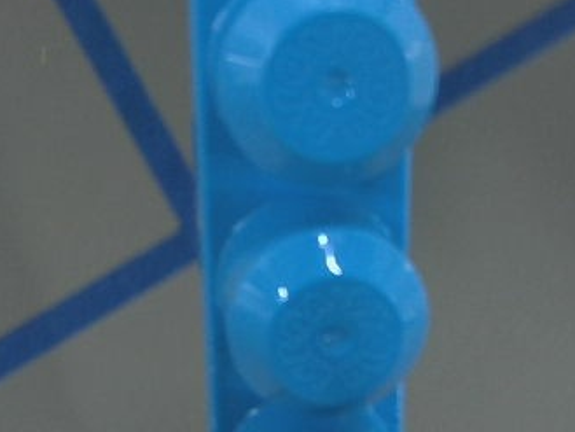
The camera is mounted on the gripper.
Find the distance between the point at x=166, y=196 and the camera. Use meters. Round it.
approximately 0.23 meters

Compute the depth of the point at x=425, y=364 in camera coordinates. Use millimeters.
approximately 239 millimeters

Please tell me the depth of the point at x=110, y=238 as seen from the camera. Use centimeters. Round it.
approximately 23 centimeters

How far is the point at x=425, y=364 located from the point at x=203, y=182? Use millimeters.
approximately 140 millimeters

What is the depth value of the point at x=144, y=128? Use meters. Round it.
approximately 0.23 meters

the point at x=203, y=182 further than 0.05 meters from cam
yes

